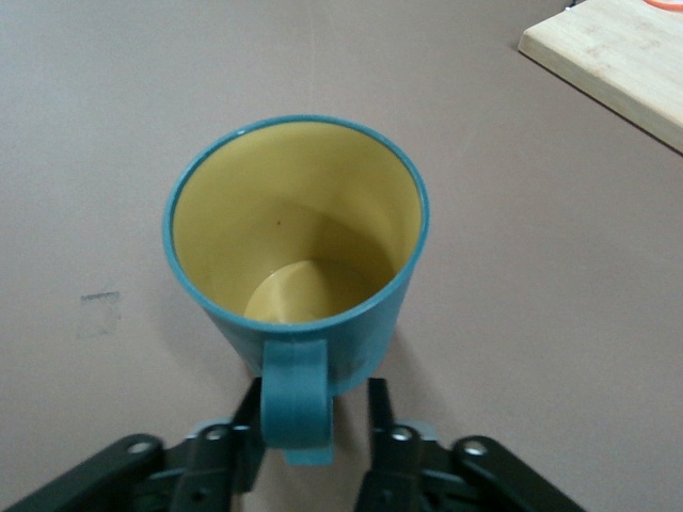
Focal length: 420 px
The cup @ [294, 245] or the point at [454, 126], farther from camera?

The point at [454, 126].

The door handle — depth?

Door handle not found.

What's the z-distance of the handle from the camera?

10.5 cm.

